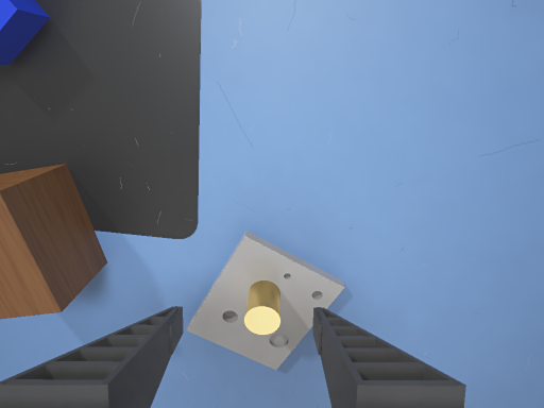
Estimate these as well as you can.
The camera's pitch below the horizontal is 68°.
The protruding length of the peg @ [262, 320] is 1.2 inches.
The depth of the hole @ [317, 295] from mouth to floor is 0.2 inches.
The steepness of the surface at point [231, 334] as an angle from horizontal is 0°.
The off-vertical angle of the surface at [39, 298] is 90°.
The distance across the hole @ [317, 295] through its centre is 0.4 inches.
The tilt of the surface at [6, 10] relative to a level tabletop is 1°.
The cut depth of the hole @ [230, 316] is 0.3 inches.
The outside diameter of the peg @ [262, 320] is 1.0 inches.
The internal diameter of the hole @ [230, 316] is 0.5 inches.
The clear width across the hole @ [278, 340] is 0.7 inches.
